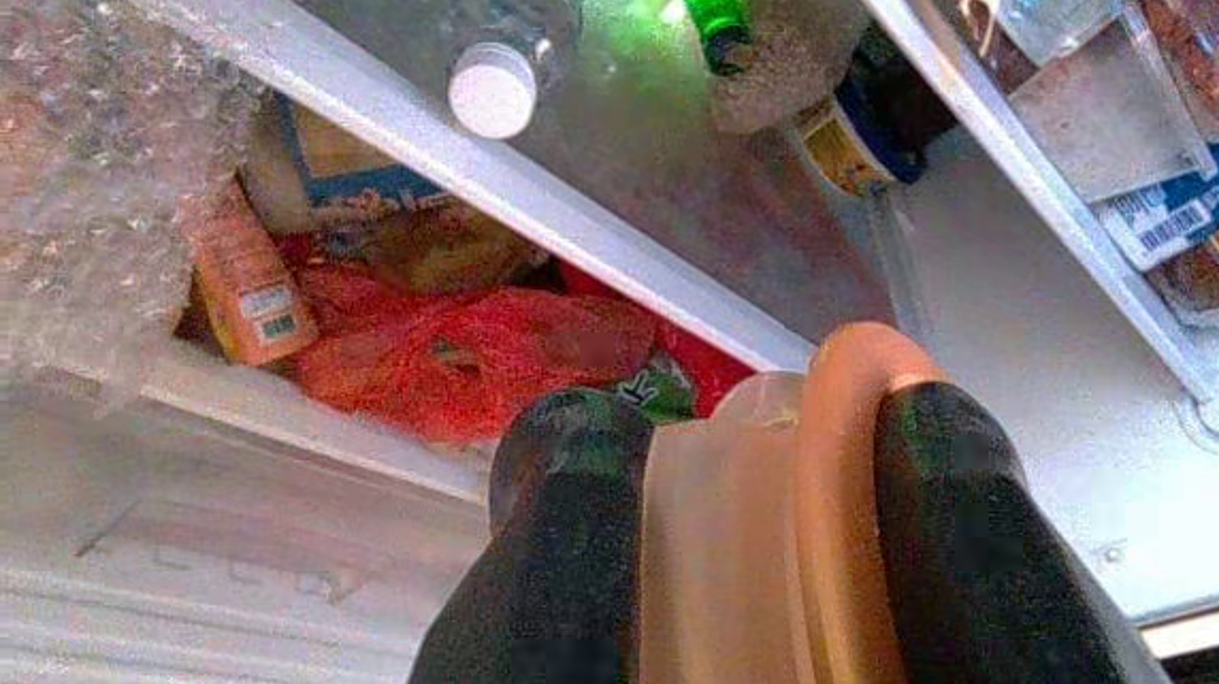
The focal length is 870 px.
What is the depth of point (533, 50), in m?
0.322
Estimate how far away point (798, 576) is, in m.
0.074
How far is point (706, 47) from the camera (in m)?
0.534
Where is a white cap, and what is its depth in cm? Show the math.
Position in the image: (495, 79)
Opposite edges: (492, 43), (492, 137)
Apparent size = 137 − 43 = 94 px
Actual size ≈ 3.2 cm
Distance from the camera = focal length × actual size / apparent size = 870 × 3.2 / 94 = 29.6 cm
